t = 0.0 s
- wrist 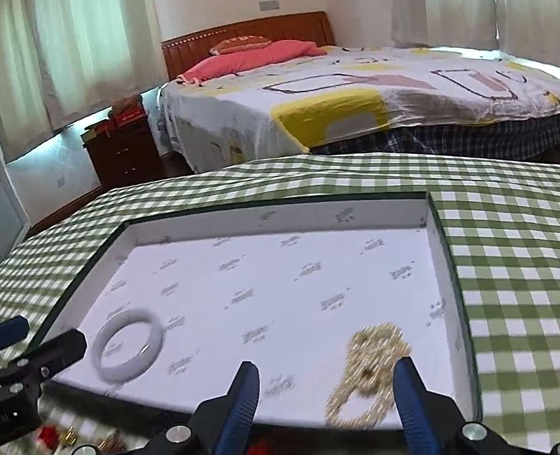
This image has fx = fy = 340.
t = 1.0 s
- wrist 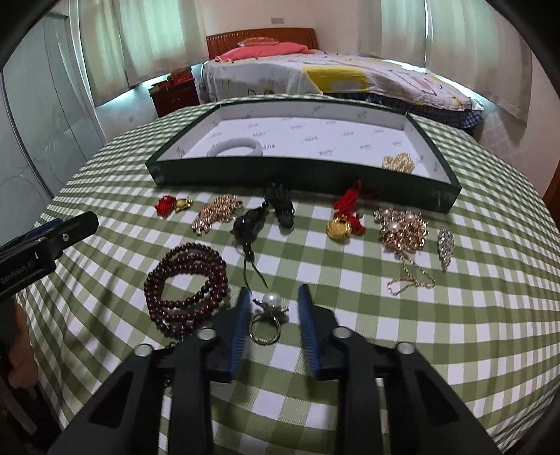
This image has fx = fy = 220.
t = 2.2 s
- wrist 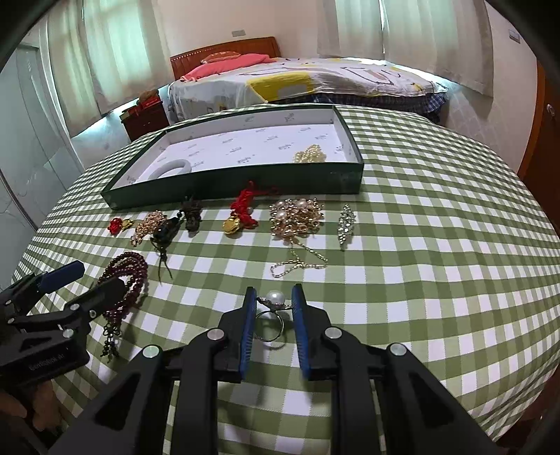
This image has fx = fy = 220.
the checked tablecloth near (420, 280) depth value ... 13 cm
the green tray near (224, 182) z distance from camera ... 20 cm
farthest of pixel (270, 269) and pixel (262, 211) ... pixel (262, 211)
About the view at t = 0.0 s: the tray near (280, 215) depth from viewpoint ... 32 cm
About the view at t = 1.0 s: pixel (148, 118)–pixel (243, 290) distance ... 269 cm
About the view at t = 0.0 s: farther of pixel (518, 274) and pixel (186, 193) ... pixel (186, 193)
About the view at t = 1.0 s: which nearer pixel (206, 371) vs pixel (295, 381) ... pixel (206, 371)
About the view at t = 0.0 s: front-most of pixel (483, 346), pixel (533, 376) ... pixel (533, 376)
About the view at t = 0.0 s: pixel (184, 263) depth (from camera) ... 32 cm
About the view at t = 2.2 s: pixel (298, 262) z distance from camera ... 15 cm
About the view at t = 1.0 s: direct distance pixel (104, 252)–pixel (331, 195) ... 24 cm
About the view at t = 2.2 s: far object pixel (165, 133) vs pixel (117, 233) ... pixel (165, 133)
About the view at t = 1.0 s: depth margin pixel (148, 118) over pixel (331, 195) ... 170 cm
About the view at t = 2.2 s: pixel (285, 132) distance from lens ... 31 cm
